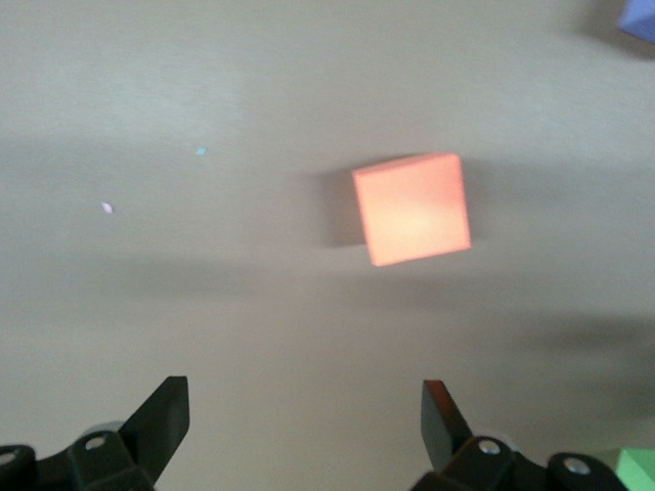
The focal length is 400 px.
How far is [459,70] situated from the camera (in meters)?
0.281

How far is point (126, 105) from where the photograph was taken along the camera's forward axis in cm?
29.1

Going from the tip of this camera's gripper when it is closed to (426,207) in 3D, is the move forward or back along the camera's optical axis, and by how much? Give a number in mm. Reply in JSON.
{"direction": "forward", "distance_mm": 84}

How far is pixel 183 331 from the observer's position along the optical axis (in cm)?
34.0

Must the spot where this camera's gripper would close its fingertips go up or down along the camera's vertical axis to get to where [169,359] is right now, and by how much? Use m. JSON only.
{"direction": "down", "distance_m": 0.034}

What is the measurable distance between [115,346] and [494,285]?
0.328 meters

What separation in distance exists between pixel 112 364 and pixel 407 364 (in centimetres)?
26.1

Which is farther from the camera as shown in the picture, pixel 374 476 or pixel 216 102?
pixel 374 476

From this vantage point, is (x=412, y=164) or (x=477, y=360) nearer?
(x=412, y=164)

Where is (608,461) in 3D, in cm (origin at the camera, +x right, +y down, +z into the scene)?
(25.9, 19.8, 36.7)

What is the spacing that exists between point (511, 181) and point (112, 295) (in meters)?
0.336

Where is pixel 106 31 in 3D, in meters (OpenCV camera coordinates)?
(-0.158, -0.155, 0.278)

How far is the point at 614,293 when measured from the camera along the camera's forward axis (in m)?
0.323

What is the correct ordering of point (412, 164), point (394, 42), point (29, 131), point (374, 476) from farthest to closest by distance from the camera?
point (374, 476) → point (29, 131) → point (394, 42) → point (412, 164)

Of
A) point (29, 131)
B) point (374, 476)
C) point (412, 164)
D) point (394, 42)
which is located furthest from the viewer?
point (374, 476)

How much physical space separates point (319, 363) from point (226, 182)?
0.171 metres

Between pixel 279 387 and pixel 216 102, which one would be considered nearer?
pixel 216 102

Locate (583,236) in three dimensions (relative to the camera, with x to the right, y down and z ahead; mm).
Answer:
(200, -10, 311)

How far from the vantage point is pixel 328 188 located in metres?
0.305

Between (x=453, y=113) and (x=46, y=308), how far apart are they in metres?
0.369

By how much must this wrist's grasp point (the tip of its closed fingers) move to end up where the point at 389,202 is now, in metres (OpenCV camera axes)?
(0.047, -0.092, 0.084)

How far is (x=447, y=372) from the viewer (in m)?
0.346

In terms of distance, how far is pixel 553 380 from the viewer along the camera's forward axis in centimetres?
34.6

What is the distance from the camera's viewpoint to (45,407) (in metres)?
0.363

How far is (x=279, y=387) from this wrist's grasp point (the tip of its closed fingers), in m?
0.201

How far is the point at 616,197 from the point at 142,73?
36.8 centimetres

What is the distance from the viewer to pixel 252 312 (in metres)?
0.334
